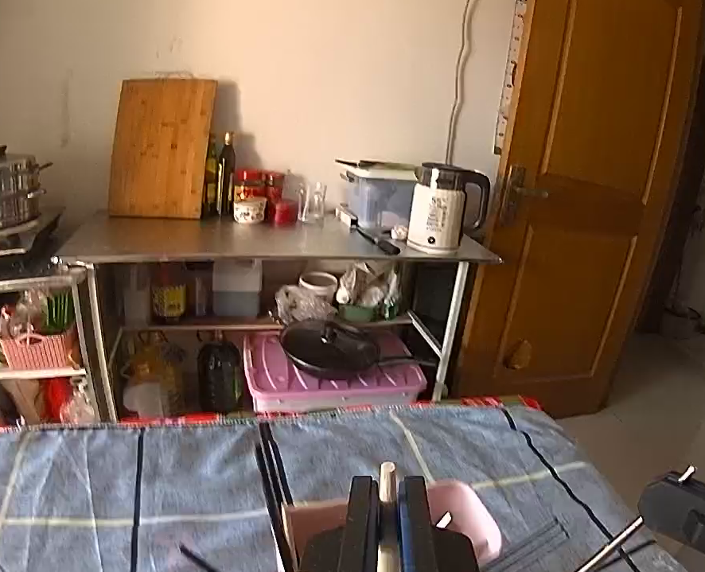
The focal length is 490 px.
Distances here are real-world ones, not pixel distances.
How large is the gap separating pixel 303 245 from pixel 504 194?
0.618 metres

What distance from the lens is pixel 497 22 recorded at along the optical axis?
5.130 feet

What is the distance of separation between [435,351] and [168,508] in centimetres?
117.2

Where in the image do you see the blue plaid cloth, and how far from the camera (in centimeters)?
[95, 523], 40.5 centimeters

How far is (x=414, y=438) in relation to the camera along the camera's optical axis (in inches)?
23.22

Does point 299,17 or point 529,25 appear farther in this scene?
point 299,17

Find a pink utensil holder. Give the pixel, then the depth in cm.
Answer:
(465, 511), 32.5 cm

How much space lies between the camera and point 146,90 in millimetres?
1348

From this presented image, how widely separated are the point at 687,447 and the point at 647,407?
32.1 cm

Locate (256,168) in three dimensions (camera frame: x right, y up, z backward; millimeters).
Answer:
(-315, 391, -1562)

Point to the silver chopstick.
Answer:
(619, 538)

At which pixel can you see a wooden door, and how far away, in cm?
(589, 149), 143.1 cm

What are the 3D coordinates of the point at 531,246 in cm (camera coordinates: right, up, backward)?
(57.3, 14.1, -151.4)

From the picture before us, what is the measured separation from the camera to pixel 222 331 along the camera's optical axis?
1.546m

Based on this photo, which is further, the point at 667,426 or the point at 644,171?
the point at 667,426

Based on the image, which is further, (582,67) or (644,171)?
(644,171)

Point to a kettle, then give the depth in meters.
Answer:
(445, 205), 1.281 meters

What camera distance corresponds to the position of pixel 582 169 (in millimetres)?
1456

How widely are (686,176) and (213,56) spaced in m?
2.864

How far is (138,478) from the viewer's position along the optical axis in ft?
1.551

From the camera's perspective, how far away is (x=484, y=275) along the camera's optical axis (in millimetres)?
1512

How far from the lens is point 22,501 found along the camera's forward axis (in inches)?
16.01
